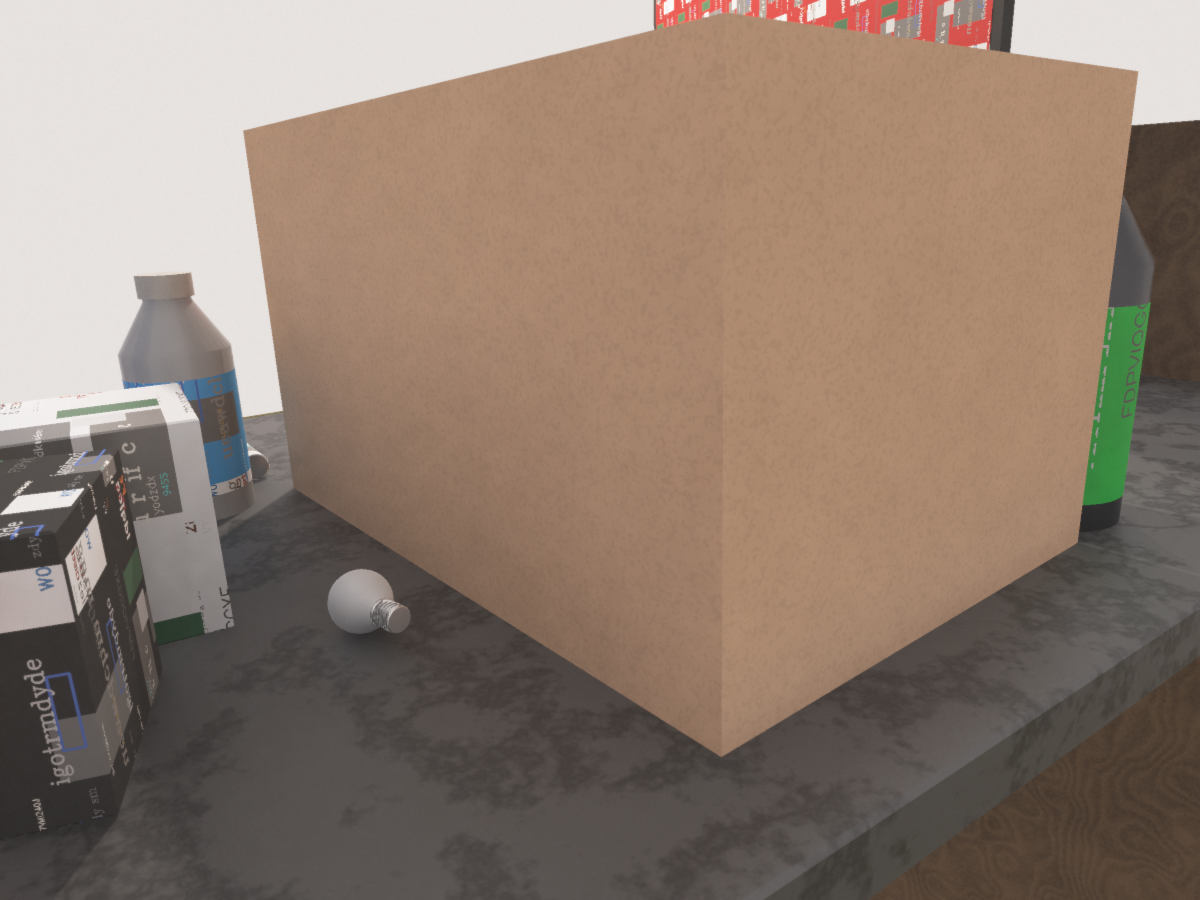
Q1. Camera-to-bulb @ (366, 604) range?
[A] 35.7 centimetres [B] 21.0 centimetres
A1. A

Q2. please estimate depth for the spot at (1039, 762)
[A] 30.9 centimetres [B] 75.8 centimetres [C] 48.4 centimetres [D] 118.6 centimetres
A2. A

Q3. camera to the spot at (275, 448) distance pls
[A] 66.1 centimetres [B] 32.3 centimetres [C] 277.4 centimetres [D] 135.5 centimetres
A3. A

